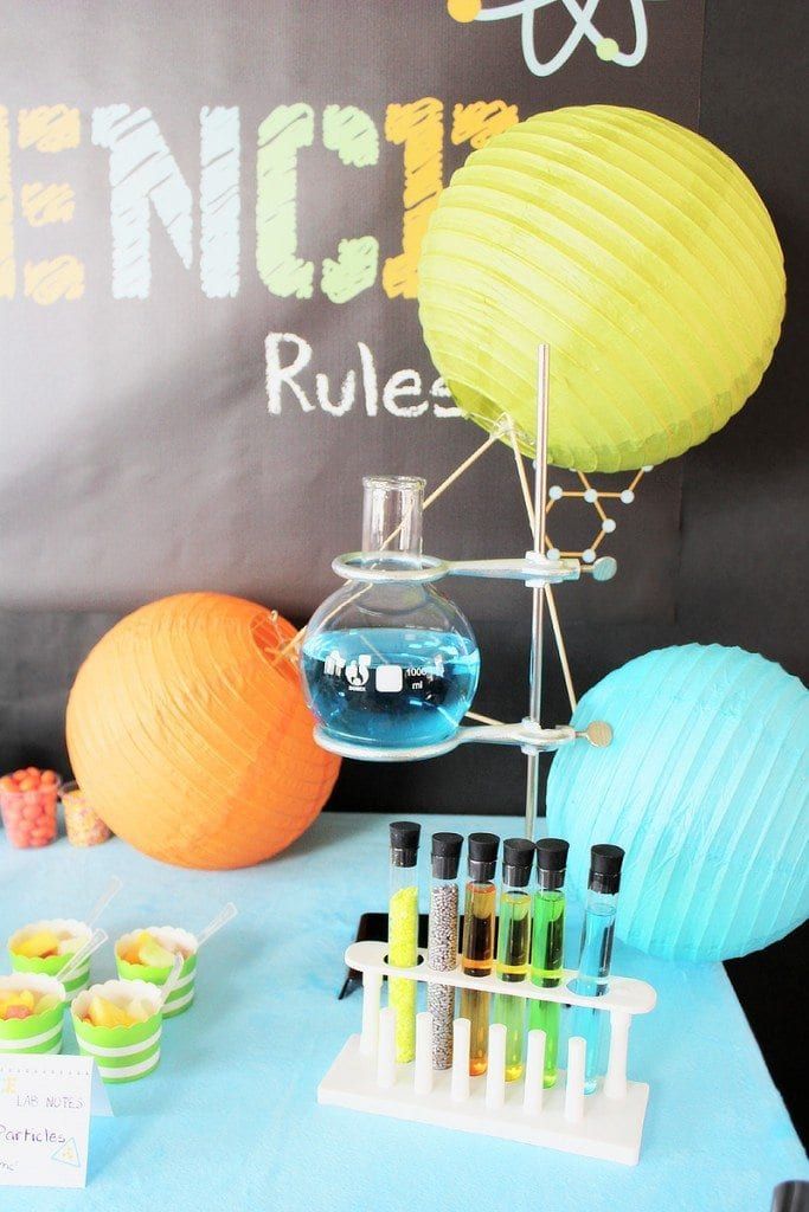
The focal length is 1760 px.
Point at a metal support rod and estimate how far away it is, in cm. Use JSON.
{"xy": [537, 592], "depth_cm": 131.6}
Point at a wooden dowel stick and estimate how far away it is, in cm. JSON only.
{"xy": [547, 587], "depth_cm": 144.5}
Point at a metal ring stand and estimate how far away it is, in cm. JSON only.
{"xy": [498, 571], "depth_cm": 129.9}
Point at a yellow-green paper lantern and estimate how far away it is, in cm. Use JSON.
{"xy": [601, 284], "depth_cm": 131.3}
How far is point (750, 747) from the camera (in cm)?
133.7
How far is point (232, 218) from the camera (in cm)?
165.0
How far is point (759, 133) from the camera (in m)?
1.632
